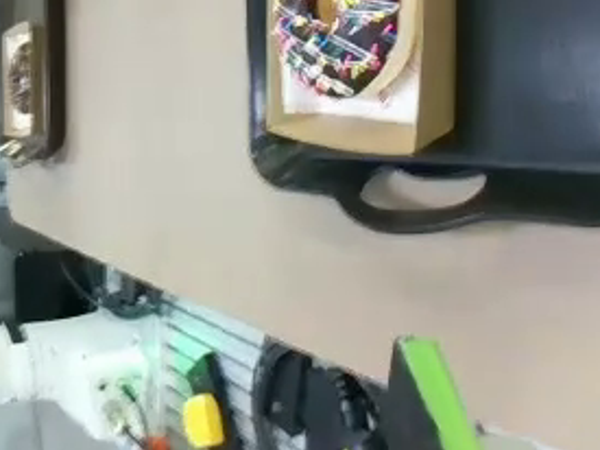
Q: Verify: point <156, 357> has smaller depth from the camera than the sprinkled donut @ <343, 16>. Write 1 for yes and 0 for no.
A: 0
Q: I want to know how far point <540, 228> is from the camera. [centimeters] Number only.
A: 35.6
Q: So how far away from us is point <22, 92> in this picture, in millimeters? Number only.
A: 937
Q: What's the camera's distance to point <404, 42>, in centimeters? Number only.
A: 36.6
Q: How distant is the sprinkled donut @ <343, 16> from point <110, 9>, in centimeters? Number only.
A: 45.7
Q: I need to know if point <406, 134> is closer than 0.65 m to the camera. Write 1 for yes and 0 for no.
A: 1
